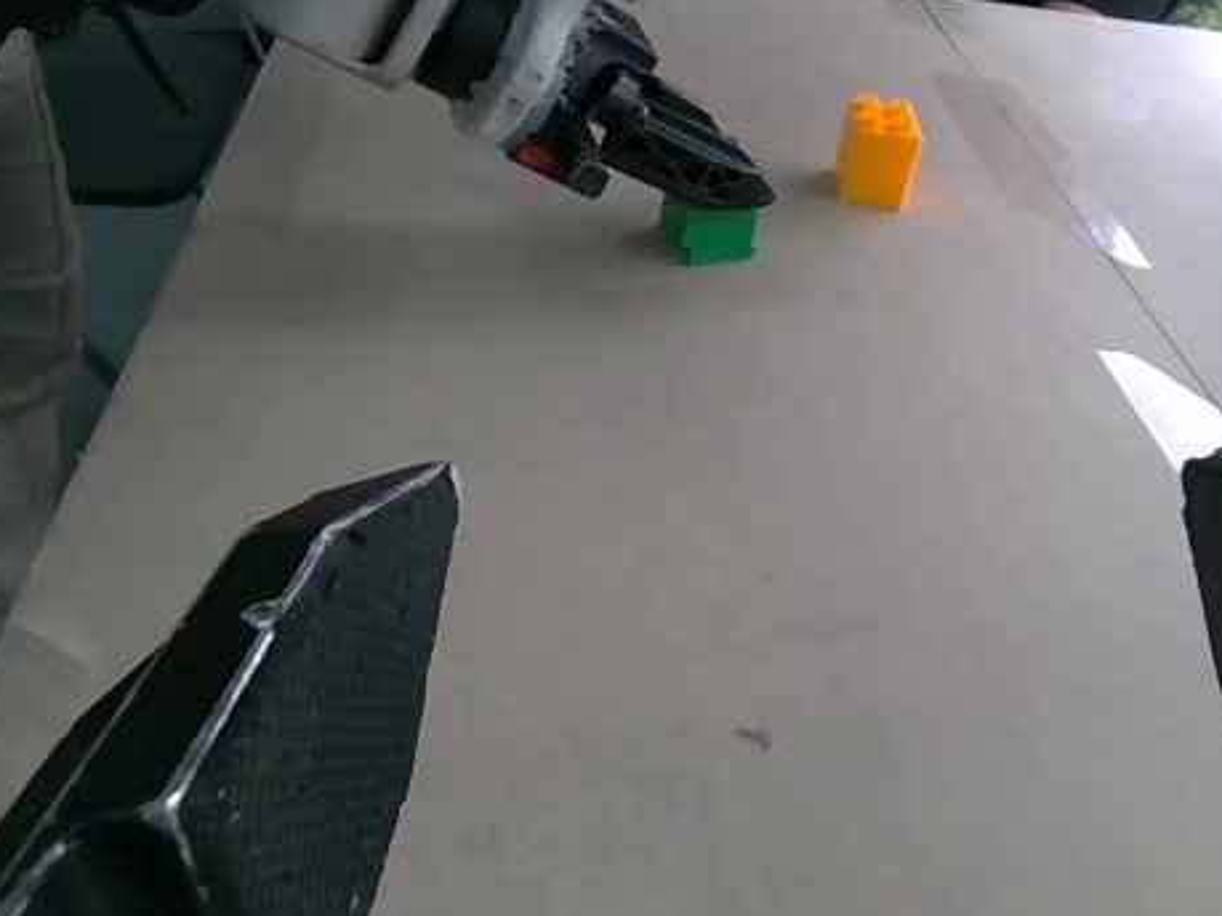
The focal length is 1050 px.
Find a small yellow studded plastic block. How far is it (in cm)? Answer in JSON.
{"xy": [885, 134], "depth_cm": 46.2}
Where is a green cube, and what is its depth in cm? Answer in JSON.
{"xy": [706, 235], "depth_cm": 41.0}
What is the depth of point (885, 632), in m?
0.29
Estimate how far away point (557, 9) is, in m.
0.35
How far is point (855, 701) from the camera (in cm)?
26.8
